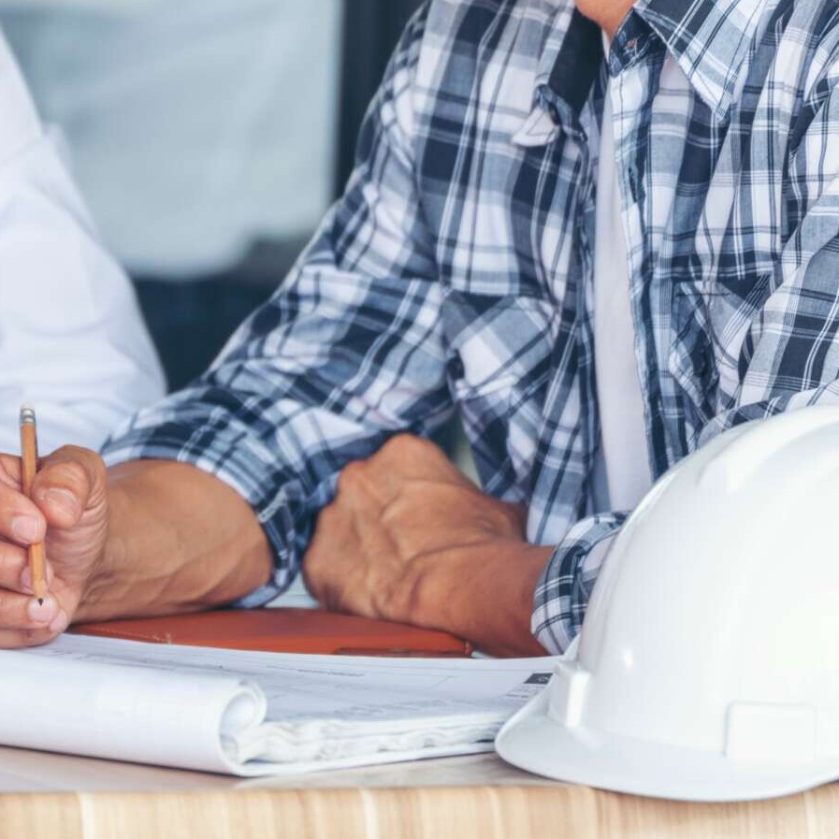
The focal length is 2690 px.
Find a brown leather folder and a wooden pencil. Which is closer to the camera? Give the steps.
Brown leather folder: pixel (286, 633), depth ≈ 136.4 cm
Wooden pencil: pixel (30, 491), depth ≈ 123.7 cm
Comparison: 123.7 < 136.4
Closer: wooden pencil
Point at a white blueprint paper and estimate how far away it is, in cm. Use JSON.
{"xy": [55, 682], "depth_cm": 97.2}
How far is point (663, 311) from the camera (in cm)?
139.1
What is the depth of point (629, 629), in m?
0.97
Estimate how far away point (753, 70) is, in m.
1.34
